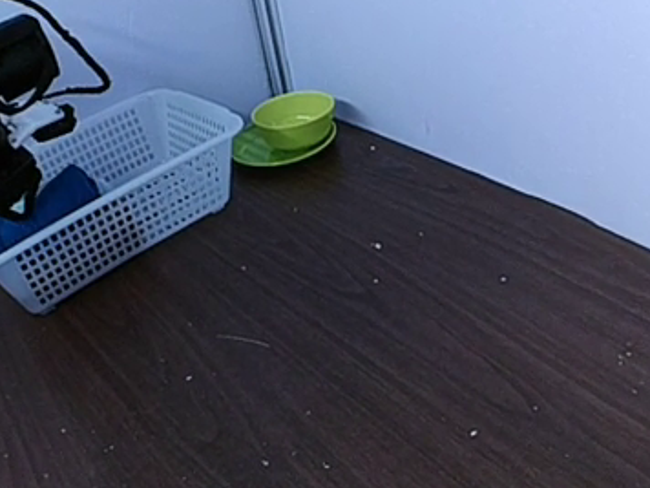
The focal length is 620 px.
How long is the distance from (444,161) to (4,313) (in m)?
0.564

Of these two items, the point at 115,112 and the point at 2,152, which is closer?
the point at 2,152

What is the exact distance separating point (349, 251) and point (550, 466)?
0.315m

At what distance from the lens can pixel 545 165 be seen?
639 mm

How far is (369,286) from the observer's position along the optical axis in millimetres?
594

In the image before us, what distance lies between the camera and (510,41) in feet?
1.962

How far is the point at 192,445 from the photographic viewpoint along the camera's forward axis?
18.75 inches

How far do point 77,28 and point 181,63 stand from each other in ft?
0.572

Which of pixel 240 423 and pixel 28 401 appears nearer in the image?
pixel 240 423

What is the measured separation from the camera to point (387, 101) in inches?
31.60

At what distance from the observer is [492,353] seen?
1.641ft

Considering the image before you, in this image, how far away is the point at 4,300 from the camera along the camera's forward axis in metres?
0.679

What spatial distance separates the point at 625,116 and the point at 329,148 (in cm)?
40.9

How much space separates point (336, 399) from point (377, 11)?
0.484 m

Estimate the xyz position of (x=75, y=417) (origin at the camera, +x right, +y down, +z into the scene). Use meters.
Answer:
(-0.227, 0.155, 0.517)

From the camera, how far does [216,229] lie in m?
0.718

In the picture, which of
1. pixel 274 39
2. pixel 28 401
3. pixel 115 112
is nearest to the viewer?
pixel 28 401

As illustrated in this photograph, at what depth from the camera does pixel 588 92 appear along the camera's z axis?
1.804 feet

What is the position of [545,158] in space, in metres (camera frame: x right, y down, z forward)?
(0.235, -0.093, 0.634)

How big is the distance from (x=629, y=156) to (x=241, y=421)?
0.431 metres

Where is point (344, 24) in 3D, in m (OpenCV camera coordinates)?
(0.024, -0.293, 0.797)

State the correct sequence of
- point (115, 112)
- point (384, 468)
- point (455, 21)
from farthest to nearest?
1. point (115, 112)
2. point (455, 21)
3. point (384, 468)

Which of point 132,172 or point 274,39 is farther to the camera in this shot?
point 274,39
